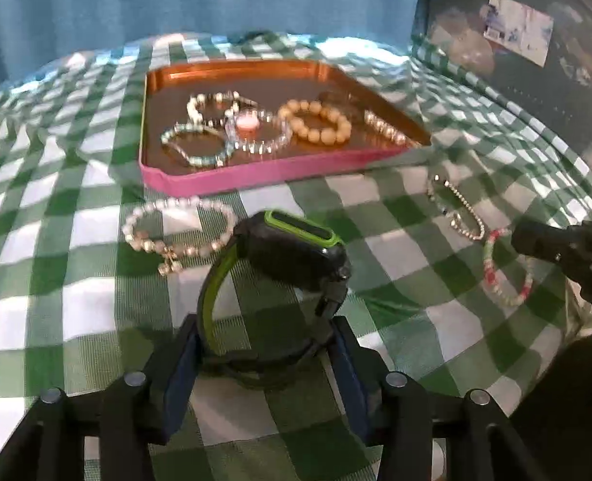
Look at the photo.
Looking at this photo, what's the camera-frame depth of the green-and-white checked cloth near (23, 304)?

10.6 centimetres.

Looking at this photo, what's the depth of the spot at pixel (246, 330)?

12.6 centimetres.

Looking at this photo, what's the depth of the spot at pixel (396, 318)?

14.0 centimetres.

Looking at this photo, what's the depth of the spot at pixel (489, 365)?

12.5 centimetres.

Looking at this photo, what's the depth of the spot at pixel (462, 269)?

16.8 centimetres.

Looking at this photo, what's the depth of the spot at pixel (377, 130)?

26.8 centimetres.

